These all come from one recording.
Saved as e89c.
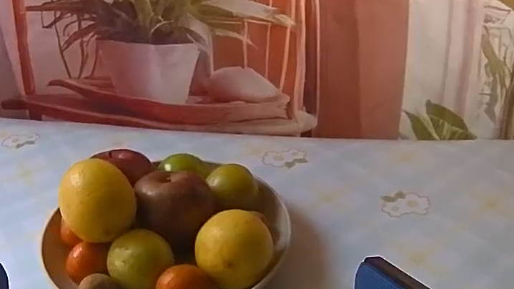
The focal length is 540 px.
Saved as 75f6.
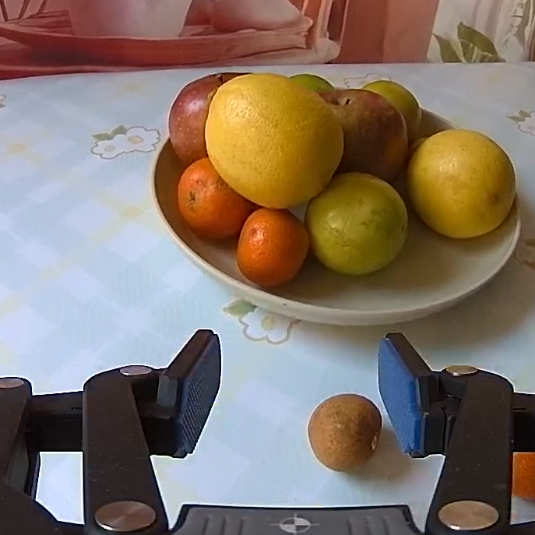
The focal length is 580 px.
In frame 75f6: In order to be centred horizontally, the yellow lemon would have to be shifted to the left.
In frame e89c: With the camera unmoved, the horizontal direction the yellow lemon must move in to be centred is right.
